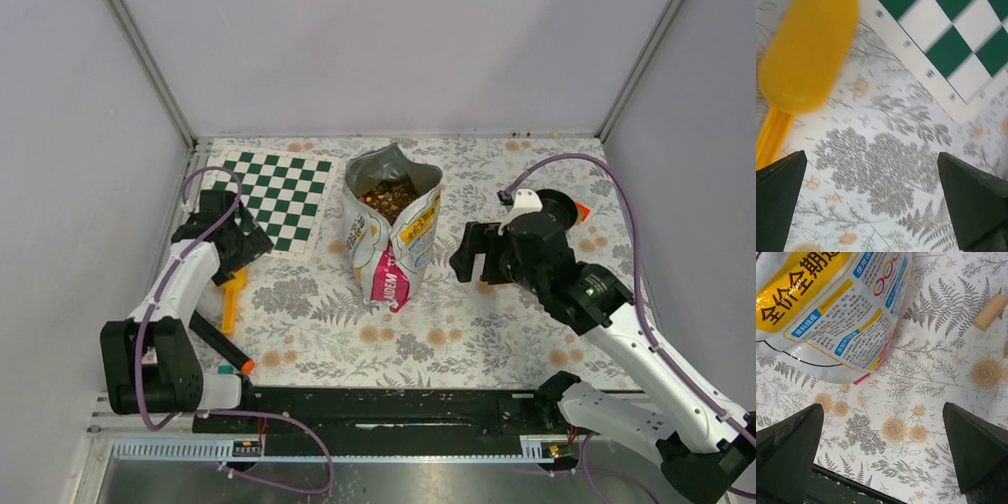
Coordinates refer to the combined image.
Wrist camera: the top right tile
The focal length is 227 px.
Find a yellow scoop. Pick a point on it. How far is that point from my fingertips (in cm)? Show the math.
Where the fingertips would meet: pixel (870, 156), depth ≈ 14.9 cm
Yellow scoop: pixel (808, 52), depth ≈ 16.5 cm
Forward = object depth - fingertip depth = 16.5 - 14.9 = 1.6 cm
Right of the fingertips ≈ -4.6 cm
Down from the fingertips ≈ -7.4 cm
Straight-line distance = √(forward² + right² + down²) = √(1.6² + (-4.6)² + (-7.4)²) = 8.9 cm
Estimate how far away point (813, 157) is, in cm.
23.4
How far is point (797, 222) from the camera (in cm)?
26.0
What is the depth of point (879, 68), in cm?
21.2
